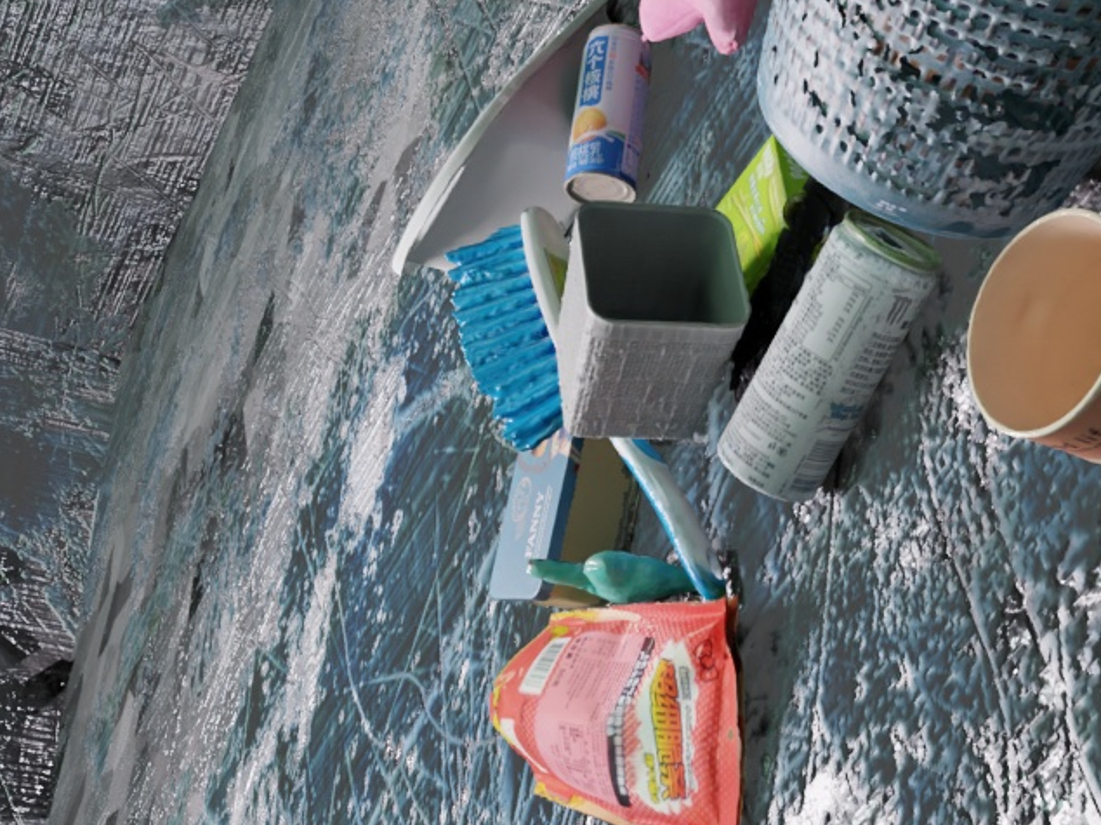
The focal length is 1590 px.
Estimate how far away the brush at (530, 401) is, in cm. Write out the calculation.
Opposite edges: (524, 209), (708, 600)
Physical size across the line of sight ≈ 26.3 cm
Size in pixels = √((708 − 524)² + (600 − 209)²) = 432 px
Depth = focal length × physical size / size in pixels = 1590 × 26.3 / 432 = 96.8 cm
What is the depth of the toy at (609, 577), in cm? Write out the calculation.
Opposite edges: (531, 574), (688, 575)
Physical size across the line of sight ≈ 9.3 cm
Size in pixels = √((688 − 531)² + (575 − 574)²) = 157 px
Depth = focal length × physical size / size in pixels = 1590 × 9.3 / 157 = 94.2 cm
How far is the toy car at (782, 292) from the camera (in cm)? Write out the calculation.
Opposite edges: (839, 196), (731, 384)
Physical size across the line of sight ≈ 11.8 cm
Size in pixels = √((839 − 731)² + (384 − 196)²) = 217 px
Depth = focal length × physical size / size in pixels = 1590 × 11.8 / 217 = 86.5 cm
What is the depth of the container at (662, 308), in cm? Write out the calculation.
Opposite edges: (648, 203), (648, 440)
Physical size across the line of sight ≈ 13.4 cm
Size in pixels = 440 − 203 = 237 px
Depth = focal length × physical size / size in pixels = 1590 × 13.4 / 237 = 89.9 cm
